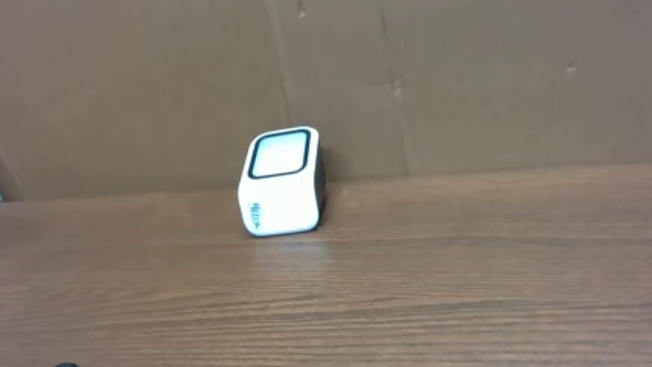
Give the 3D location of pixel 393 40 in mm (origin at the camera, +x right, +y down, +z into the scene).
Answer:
(79, -165, 580)

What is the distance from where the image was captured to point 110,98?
2.514 feet

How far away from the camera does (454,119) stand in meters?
0.593

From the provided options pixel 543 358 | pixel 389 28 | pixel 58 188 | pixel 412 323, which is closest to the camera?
pixel 543 358

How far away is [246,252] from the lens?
54.7cm

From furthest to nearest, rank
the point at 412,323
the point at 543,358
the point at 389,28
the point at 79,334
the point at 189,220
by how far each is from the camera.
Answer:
the point at 189,220 → the point at 389,28 → the point at 79,334 → the point at 412,323 → the point at 543,358

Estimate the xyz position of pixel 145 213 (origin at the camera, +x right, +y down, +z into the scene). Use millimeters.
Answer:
(-262, 45, 720)

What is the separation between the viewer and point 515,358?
12.68 inches

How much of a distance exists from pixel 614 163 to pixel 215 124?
1.689ft

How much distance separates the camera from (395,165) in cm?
64.4

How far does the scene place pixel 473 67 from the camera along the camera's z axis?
0.561 metres

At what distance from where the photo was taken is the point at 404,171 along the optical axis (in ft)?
2.113

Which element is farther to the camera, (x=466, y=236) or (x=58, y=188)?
(x=58, y=188)

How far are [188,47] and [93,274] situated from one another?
32.0cm

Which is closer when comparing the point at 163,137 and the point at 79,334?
the point at 79,334

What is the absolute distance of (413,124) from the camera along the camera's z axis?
61.2 cm

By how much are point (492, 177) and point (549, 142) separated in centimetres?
7.3

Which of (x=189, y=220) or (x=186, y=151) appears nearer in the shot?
(x=189, y=220)

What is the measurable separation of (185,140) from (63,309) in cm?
31.6

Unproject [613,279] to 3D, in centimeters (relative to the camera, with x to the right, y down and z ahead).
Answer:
(22.3, 7.4, 37.3)

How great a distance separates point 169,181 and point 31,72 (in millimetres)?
282

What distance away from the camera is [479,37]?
54.6 centimetres

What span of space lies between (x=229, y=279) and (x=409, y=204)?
0.711ft
